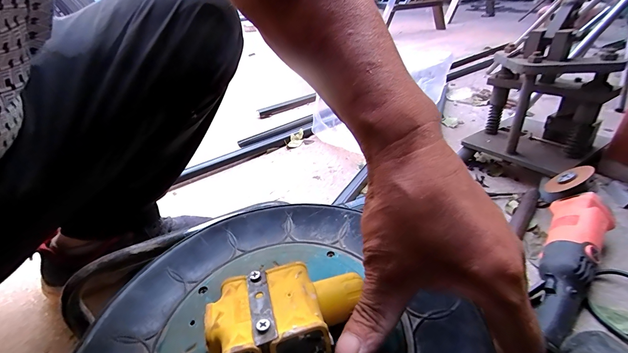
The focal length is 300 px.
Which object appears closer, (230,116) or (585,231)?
(585,231)

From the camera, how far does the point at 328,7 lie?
0.625 feet

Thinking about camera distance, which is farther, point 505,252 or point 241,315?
point 241,315

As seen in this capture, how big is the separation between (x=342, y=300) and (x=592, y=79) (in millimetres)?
625

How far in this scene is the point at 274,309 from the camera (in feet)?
0.628

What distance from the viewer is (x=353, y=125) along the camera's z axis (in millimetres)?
194

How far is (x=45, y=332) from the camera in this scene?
43.0 centimetres

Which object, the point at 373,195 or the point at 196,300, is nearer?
the point at 373,195

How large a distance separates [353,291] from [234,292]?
8.2 cm

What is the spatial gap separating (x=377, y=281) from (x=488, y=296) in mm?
57

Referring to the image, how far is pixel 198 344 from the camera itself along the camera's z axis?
211 millimetres

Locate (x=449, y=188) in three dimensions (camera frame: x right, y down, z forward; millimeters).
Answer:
(75, 7, 164)

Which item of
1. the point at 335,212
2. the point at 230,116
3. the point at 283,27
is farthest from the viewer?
the point at 230,116

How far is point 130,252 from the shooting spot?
0.282m

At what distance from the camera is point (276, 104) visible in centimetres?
103.9

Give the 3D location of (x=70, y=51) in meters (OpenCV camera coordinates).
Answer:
(-0.252, -0.130, 0.311)

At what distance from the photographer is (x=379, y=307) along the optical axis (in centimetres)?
17.7

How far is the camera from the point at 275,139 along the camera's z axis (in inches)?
34.07

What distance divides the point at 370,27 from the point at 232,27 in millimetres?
256

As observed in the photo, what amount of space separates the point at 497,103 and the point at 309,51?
637 millimetres

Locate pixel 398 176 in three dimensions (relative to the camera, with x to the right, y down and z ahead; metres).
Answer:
(0.048, 0.000, 0.169)

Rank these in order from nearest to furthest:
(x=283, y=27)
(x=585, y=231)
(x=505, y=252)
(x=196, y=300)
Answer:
(x=505, y=252), (x=283, y=27), (x=196, y=300), (x=585, y=231)

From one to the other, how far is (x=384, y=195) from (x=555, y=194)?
52.2 centimetres
